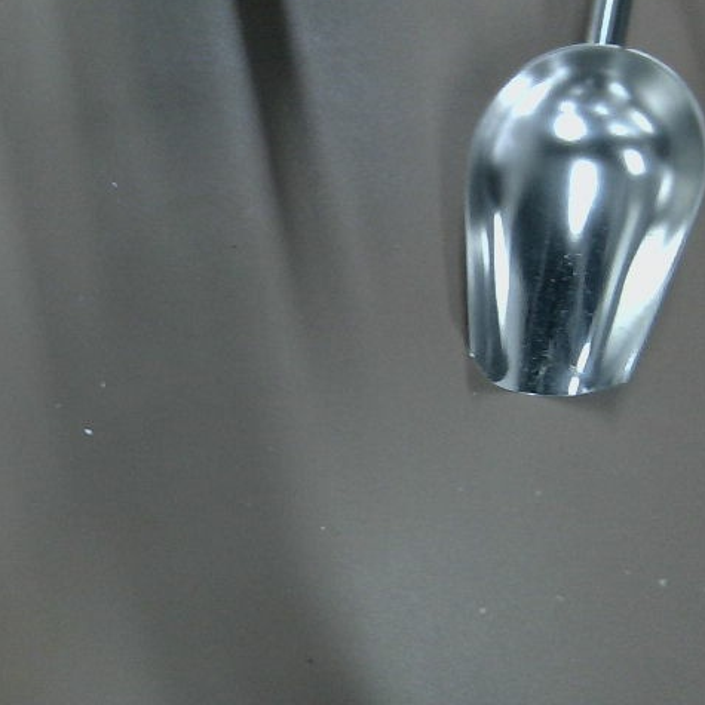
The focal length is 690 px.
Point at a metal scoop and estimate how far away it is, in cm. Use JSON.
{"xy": [589, 162], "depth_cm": 29.4}
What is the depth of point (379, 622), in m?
0.321
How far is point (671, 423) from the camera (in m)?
0.318
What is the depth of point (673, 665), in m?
0.316
